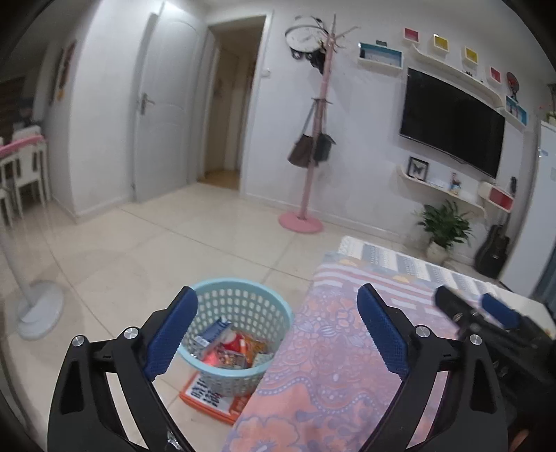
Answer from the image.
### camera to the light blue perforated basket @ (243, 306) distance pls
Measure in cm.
55 cm

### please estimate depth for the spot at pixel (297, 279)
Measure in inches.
43 in

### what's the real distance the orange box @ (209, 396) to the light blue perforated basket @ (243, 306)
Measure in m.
0.29 m

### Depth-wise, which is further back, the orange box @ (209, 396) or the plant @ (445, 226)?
The plant

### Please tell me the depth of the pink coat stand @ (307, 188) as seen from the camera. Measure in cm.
163 cm

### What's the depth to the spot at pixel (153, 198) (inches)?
72 in

